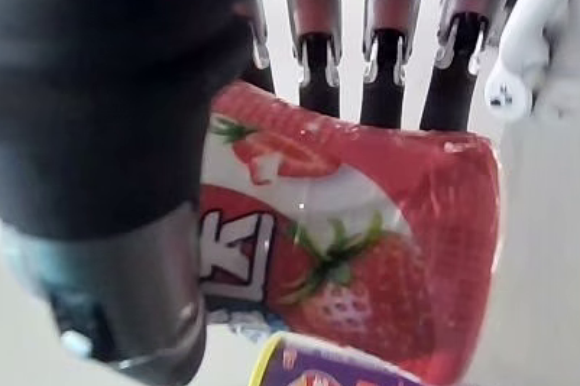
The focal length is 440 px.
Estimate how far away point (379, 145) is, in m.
0.093
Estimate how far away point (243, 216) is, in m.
0.091
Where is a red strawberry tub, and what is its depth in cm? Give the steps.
Pixel: (349, 233)
Edges: (321, 335), (367, 128)
Span in the image = √((367 - 321)² + (335 - 128)²) = 212 px
Real span ≈ 4.5 cm
Depth = focal length · real span / span in the image = 440 · 4.5 / 212 = 9.3 cm
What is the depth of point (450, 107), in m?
0.148
